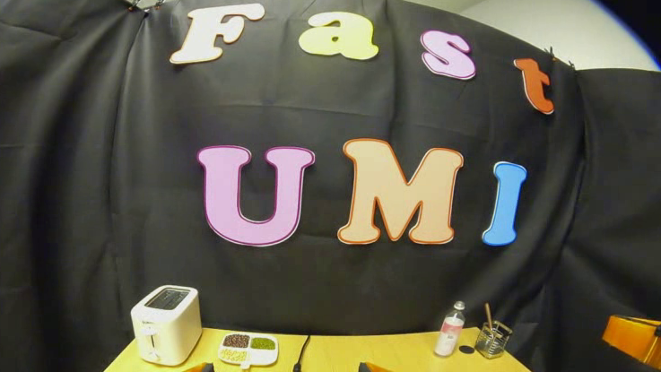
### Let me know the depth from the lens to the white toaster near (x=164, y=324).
About 18.5 in

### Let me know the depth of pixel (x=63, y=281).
About 19.5 in

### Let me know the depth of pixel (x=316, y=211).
About 30.1 in

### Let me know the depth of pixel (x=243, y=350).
About 23.3 in

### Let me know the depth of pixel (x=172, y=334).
About 18.8 in

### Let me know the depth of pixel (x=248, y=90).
About 29.9 in

